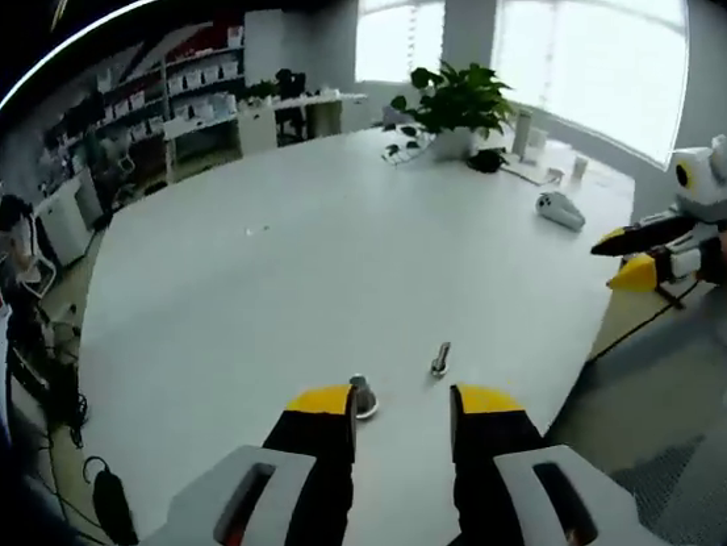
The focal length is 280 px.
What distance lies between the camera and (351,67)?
3.660 m

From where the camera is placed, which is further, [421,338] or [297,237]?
[297,237]

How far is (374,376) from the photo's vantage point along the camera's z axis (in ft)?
1.026

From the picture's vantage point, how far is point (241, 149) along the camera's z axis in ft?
8.224

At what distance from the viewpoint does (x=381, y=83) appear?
3339mm

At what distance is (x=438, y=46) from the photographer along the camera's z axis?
237.9 centimetres

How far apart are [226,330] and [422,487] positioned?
321 millimetres

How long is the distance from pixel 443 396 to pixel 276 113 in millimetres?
4286

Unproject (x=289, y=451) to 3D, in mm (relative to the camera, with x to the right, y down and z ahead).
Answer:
(-23, 51, 66)

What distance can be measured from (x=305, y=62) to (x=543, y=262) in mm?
5976

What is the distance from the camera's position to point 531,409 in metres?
0.255

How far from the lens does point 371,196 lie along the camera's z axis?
0.665 metres

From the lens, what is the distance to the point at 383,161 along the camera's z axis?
0.876 m

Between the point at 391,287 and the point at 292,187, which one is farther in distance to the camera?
the point at 292,187

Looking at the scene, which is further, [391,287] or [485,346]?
[391,287]

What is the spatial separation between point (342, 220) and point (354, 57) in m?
4.448

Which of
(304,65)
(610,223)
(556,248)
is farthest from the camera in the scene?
(304,65)

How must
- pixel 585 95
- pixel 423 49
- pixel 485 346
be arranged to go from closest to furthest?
pixel 485 346
pixel 585 95
pixel 423 49

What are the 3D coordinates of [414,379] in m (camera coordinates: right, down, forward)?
(0.058, 0.125, 0.307)

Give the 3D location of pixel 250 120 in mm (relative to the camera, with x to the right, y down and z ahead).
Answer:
(-1216, -1540, 2406)

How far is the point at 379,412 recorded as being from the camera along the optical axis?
279 mm

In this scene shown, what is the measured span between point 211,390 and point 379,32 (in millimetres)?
4488

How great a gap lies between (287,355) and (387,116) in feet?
10.137
